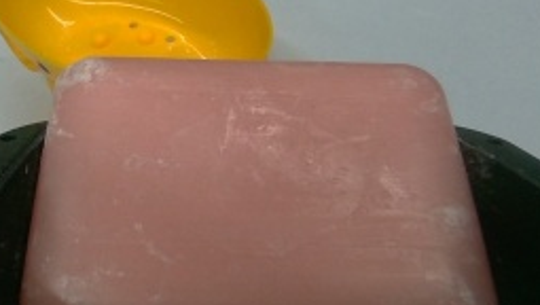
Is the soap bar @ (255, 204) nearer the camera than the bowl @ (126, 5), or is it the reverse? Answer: soap bar
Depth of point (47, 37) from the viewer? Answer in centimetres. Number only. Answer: 19.3
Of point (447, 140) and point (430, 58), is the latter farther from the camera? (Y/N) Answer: Y
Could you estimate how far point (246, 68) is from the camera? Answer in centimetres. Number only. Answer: 8.6
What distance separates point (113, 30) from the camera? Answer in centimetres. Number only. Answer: 20.4
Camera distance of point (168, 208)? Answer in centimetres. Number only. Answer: 7.2
